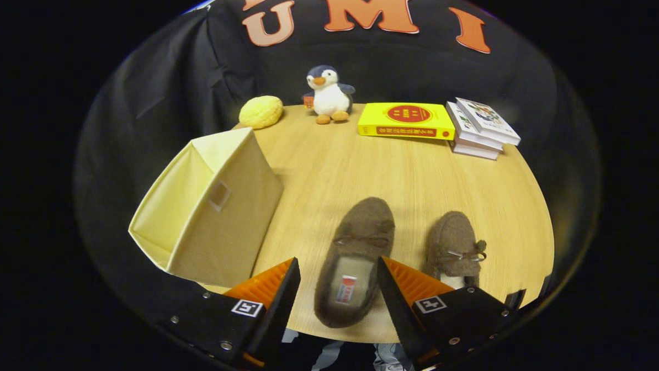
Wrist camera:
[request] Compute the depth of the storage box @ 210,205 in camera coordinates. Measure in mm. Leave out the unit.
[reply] 188
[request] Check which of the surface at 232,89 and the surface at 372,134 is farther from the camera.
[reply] surface at 232,89
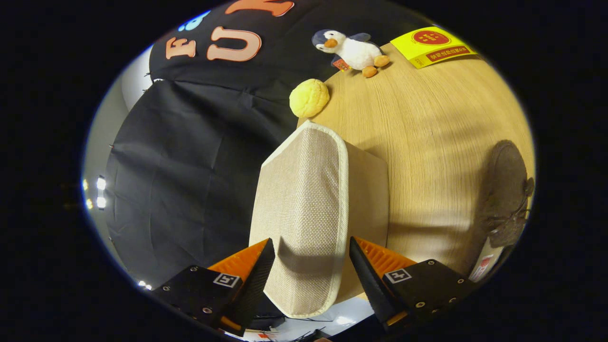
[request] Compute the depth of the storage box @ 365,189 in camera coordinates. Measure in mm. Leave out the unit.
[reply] 194
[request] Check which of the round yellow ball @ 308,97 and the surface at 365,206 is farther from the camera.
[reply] round yellow ball @ 308,97
